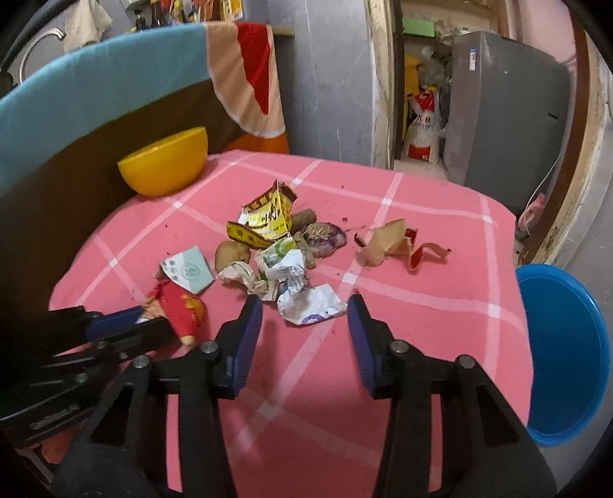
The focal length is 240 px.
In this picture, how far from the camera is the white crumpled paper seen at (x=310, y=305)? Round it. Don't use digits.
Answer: fourteen centimetres
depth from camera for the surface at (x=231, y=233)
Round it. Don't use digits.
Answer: nineteen centimetres
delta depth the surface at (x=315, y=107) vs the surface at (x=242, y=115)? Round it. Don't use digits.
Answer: seventeen centimetres
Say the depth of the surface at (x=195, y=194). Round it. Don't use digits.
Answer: twenty-six centimetres
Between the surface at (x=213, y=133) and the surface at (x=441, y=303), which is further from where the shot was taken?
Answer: the surface at (x=213, y=133)
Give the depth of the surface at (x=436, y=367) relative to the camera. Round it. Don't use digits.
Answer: seven centimetres
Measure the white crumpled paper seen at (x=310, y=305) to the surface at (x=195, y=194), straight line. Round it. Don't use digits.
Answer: twenty centimetres
